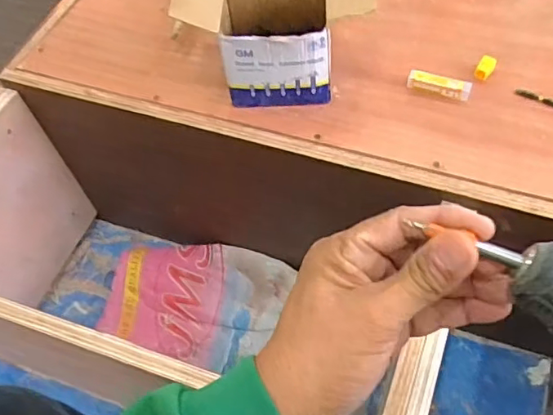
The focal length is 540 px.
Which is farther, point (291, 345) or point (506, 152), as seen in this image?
point (506, 152)

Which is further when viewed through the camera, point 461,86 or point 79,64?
point 79,64

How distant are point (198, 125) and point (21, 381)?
1.724ft

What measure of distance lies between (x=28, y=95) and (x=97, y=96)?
11.0cm

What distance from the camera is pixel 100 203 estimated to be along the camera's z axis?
3.176 feet

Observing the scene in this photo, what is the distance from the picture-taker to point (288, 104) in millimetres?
663

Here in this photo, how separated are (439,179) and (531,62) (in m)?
0.23

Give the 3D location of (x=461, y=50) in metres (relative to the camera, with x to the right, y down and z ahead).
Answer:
(0.243, -0.205, 0.709)

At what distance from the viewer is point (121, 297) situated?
0.89 meters

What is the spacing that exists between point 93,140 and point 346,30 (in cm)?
38.7

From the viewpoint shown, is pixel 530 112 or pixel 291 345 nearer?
pixel 291 345

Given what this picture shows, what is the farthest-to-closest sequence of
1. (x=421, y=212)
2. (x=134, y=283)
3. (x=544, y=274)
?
(x=134, y=283) → (x=421, y=212) → (x=544, y=274)

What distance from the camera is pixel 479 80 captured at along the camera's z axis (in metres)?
0.67

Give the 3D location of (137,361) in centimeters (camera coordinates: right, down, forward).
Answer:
(-13.5, 15.1, 53.4)

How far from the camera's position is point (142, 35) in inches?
30.42

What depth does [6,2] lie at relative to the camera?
1.34 meters

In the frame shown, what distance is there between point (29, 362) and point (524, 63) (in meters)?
0.86

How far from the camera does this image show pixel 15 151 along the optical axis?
0.76 metres

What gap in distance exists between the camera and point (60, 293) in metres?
0.93

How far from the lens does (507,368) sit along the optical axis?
799mm

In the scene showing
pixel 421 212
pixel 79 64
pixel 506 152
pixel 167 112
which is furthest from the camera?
pixel 79 64

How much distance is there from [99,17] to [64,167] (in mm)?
232

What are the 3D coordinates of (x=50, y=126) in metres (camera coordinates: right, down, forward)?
(-0.320, -0.115, 0.796)
